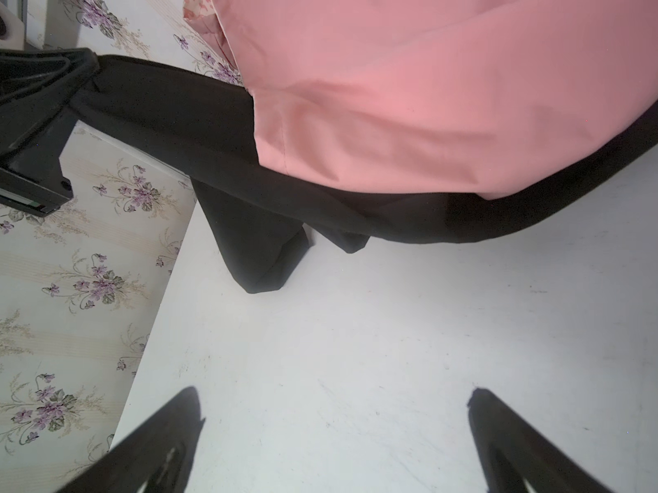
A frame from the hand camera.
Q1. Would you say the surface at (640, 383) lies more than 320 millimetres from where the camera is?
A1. No.

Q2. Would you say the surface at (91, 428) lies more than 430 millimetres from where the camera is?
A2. Yes.

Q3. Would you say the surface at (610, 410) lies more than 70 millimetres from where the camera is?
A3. Yes.

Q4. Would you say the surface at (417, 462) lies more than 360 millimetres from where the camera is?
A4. No.

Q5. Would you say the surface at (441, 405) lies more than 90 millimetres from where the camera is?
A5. Yes.

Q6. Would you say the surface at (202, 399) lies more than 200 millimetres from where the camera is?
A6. Yes.

